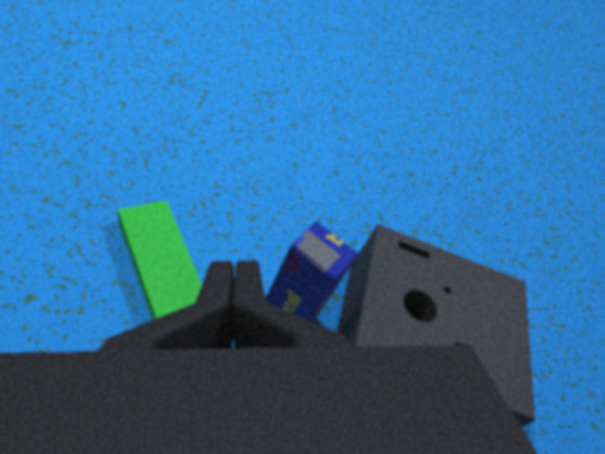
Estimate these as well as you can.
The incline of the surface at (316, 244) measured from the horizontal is 0 deg.
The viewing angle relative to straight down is 42 deg.
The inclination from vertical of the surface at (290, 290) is 0 deg.
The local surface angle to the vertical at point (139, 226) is 90 deg.
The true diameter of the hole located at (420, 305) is 1.5 cm.
